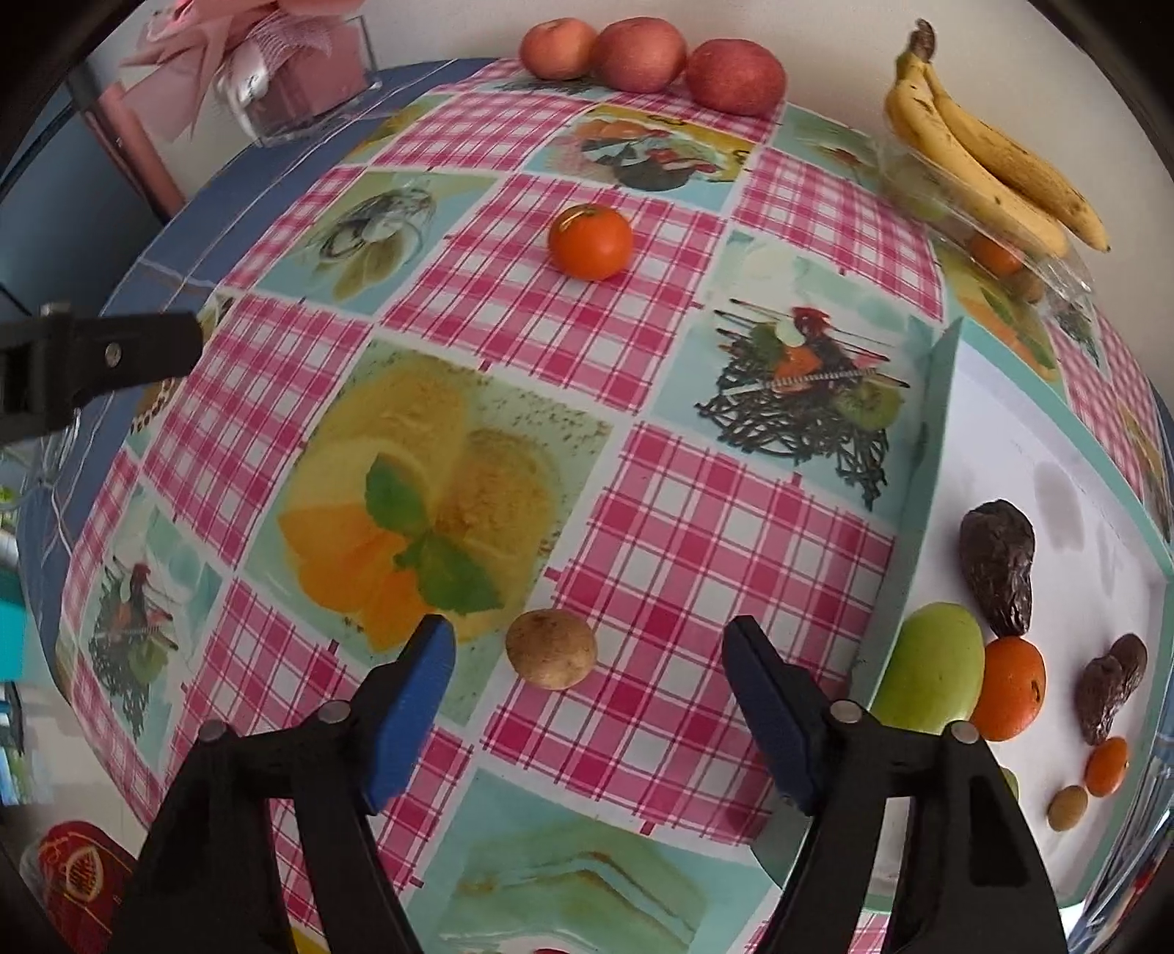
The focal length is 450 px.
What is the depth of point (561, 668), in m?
0.112
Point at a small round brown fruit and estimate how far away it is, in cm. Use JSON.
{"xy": [552, 650], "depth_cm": 11.2}
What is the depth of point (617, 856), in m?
0.110
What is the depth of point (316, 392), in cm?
16.2
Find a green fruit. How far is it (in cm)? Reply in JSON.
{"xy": [870, 402], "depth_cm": 15.2}
